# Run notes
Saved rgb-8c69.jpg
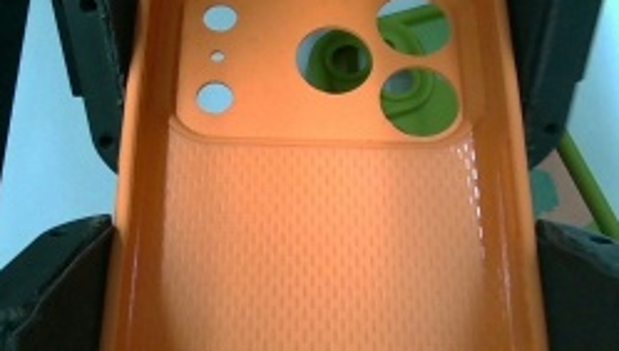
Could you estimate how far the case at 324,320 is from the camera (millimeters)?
87
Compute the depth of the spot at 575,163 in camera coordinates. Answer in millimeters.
200
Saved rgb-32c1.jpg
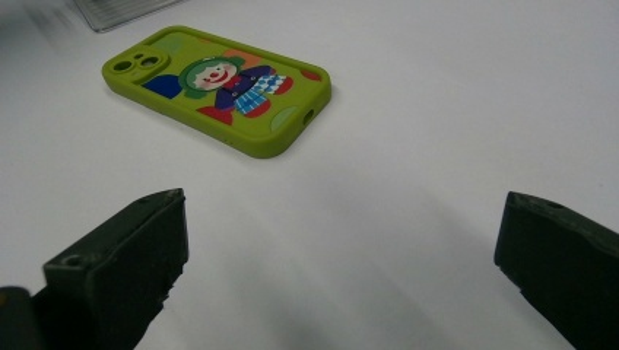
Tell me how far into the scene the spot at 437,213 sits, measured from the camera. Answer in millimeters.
149
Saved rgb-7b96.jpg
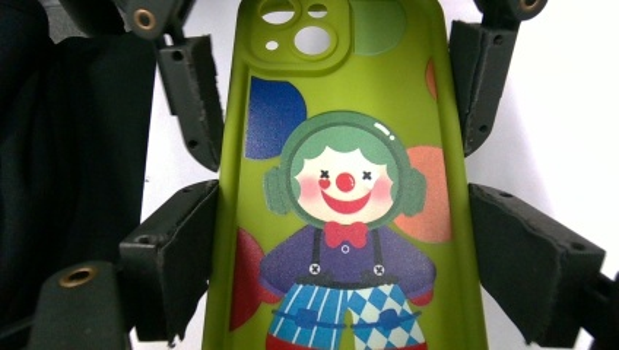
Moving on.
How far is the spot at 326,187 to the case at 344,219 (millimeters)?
10
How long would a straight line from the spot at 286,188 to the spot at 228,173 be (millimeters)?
16
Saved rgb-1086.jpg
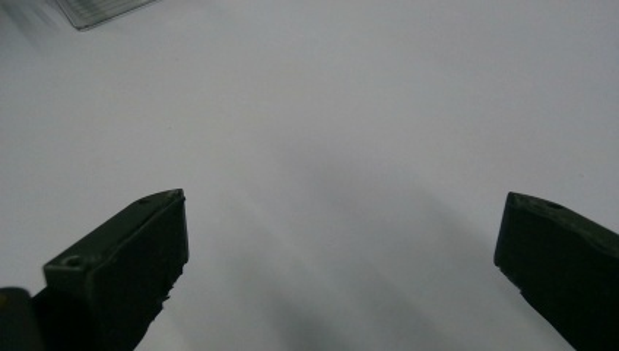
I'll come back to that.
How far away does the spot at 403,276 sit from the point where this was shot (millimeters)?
133
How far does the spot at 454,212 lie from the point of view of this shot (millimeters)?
149
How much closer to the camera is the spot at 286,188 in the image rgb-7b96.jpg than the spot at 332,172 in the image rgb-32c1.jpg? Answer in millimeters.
83
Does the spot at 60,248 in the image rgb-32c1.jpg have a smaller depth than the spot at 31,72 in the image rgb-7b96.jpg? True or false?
True
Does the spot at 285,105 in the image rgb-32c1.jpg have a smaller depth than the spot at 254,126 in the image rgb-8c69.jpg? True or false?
False
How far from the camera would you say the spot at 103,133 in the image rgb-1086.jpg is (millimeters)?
196
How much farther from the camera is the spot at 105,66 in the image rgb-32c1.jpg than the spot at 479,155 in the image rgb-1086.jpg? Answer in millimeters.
51
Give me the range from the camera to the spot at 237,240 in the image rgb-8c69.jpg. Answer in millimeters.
91
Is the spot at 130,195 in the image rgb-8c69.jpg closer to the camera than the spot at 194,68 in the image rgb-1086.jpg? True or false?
True
